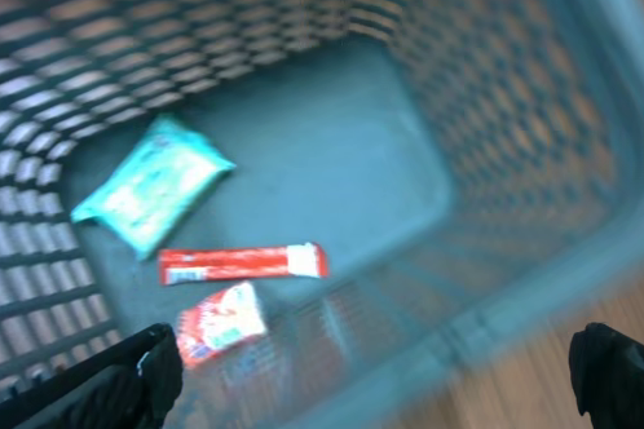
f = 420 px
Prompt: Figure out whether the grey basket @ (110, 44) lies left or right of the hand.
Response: Left

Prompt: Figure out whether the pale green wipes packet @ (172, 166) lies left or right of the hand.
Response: Left

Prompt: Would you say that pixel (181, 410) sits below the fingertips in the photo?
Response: Yes

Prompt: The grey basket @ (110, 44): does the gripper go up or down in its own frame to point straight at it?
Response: Up

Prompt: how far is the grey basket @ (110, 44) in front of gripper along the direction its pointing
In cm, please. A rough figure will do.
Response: Roughly 26cm

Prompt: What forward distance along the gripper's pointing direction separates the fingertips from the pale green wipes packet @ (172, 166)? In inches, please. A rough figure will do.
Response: Roughly 12in

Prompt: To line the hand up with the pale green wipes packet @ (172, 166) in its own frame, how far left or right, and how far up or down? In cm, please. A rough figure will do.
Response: Left: 20cm; down: 8cm

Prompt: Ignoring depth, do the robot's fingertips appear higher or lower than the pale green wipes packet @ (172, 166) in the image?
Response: Lower

